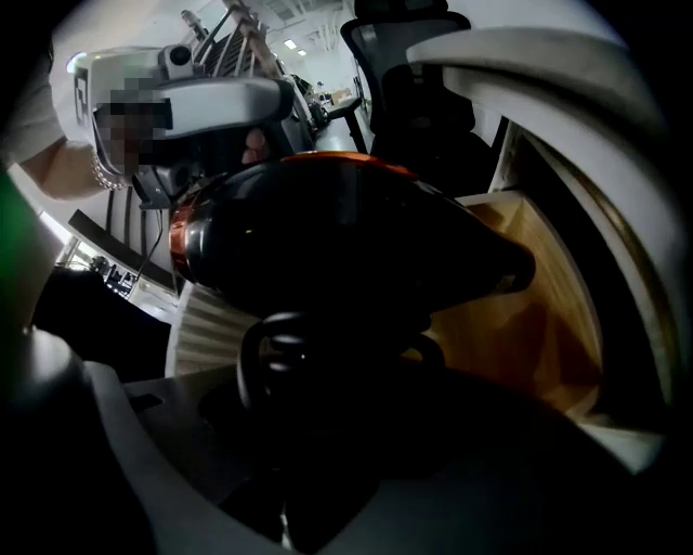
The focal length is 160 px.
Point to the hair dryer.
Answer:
(326,249)

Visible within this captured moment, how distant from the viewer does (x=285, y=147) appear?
137.4cm
